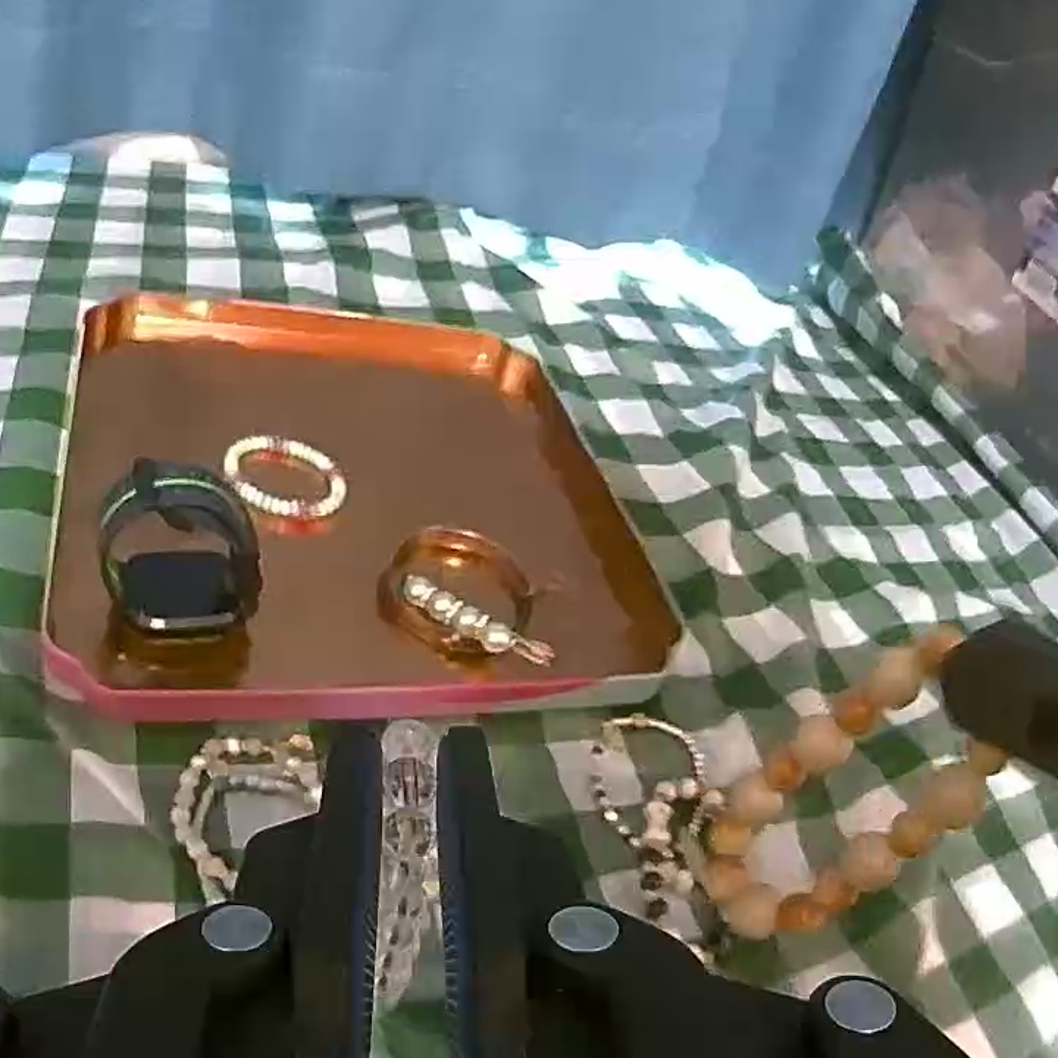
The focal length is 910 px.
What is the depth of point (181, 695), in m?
0.288
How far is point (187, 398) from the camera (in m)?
0.436
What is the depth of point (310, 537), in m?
0.384
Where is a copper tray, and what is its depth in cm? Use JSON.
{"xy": [443, 423], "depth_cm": 47.5}
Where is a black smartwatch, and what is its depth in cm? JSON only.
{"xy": [190, 588], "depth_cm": 32.4}
